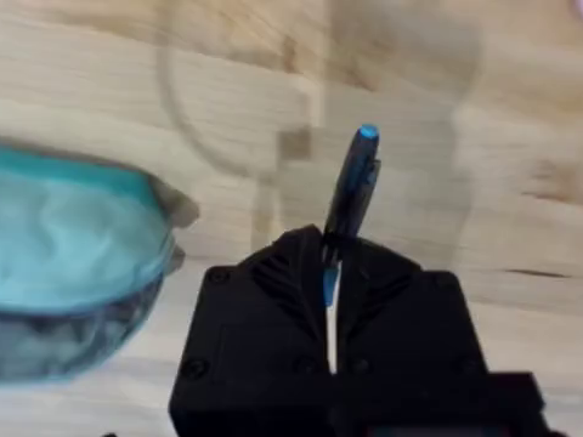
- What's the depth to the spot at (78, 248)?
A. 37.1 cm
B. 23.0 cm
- B
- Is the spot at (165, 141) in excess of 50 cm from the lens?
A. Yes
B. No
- B
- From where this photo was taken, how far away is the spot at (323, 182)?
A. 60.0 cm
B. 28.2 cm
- B
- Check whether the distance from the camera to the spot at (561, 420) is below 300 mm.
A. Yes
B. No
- B
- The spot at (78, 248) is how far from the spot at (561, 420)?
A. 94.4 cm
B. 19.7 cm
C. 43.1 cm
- C
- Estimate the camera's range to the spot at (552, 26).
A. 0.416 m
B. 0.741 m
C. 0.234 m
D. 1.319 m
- C
